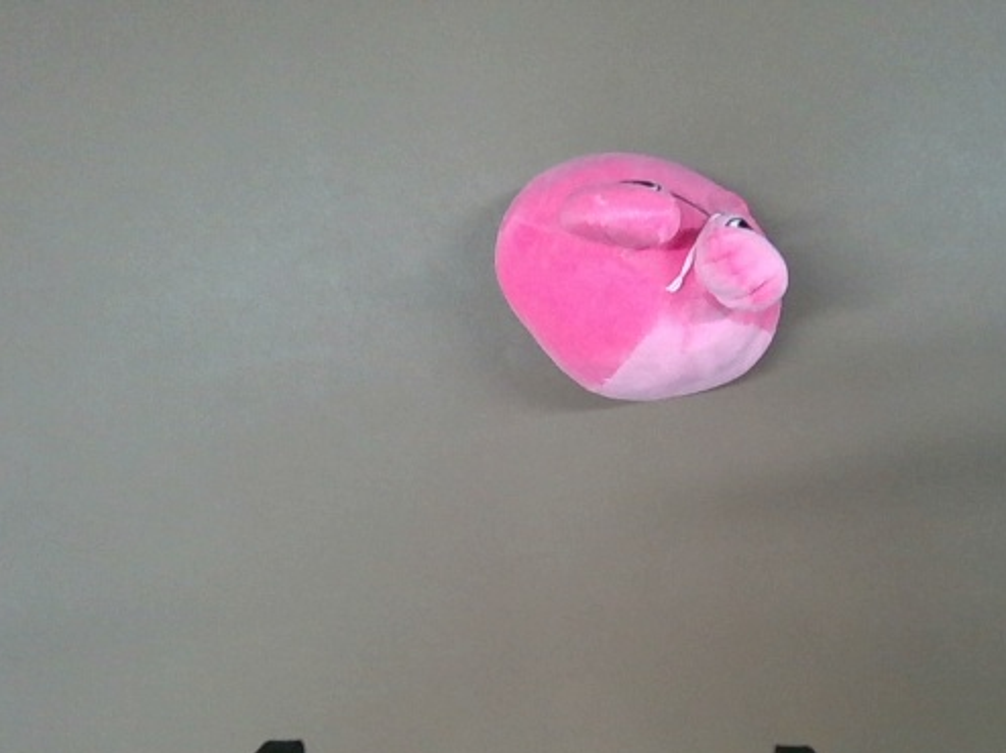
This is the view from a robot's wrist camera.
I'd like the distance from the camera to the pink toy near (640, 269). Roughly is fine.
Answer:
The pink toy near (640, 269) sits about 43 cm away.
how wide is the pink toy near (640, 269), more than 40 cm? (Y/N)
Answer:
N.
